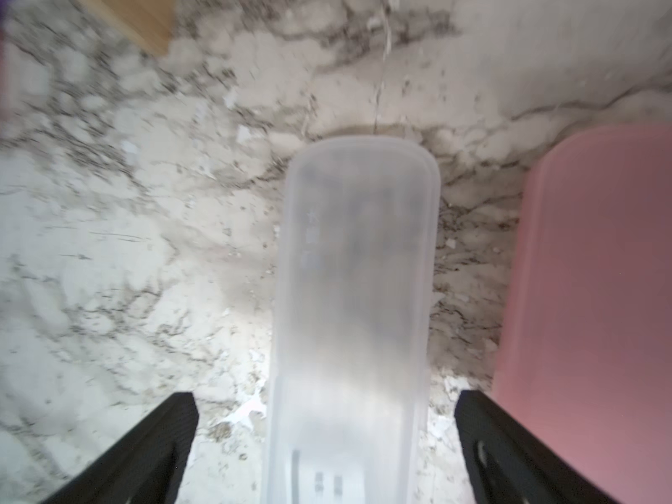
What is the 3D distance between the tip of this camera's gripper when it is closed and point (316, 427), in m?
0.073

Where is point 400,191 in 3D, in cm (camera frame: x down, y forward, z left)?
(-2.9, 14.5, -3.2)

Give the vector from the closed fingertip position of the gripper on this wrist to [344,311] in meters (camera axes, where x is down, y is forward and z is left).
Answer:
(-0.021, 0.056, -0.010)

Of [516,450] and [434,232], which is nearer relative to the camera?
[516,450]

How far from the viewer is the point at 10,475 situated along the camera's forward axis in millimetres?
210

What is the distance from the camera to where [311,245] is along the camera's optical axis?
155 mm

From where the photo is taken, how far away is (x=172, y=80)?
0.173 meters

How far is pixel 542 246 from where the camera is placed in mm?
133

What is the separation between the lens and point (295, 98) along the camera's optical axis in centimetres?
15.7

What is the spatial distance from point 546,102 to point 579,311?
8.8 centimetres

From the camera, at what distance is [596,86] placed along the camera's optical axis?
0.129 meters

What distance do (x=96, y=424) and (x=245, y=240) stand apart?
0.170 meters

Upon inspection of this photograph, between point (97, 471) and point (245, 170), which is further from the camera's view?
point (245, 170)

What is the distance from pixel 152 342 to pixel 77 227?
0.098m

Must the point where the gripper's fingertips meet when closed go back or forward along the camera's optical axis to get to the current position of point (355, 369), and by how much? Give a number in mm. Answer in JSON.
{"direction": "forward", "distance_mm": 56}

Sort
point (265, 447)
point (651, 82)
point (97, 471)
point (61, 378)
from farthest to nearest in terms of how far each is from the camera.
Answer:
point (61, 378) → point (265, 447) → point (651, 82) → point (97, 471)

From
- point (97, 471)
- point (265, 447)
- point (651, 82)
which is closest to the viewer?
point (97, 471)

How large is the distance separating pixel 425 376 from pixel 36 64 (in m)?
0.336

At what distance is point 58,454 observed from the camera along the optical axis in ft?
0.650

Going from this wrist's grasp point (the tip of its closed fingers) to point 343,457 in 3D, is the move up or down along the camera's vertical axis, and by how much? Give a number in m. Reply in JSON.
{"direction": "down", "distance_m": 0.053}

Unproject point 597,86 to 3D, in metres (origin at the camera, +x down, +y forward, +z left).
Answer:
(-0.067, 0.129, -0.112)

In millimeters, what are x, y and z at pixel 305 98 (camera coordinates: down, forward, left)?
(-80, 156, 17)

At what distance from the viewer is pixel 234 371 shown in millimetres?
166

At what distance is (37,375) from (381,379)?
10.20 inches

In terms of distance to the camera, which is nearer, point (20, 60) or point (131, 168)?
point (131, 168)

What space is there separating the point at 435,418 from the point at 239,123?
18.4 centimetres

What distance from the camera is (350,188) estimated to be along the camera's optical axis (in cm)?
15.1
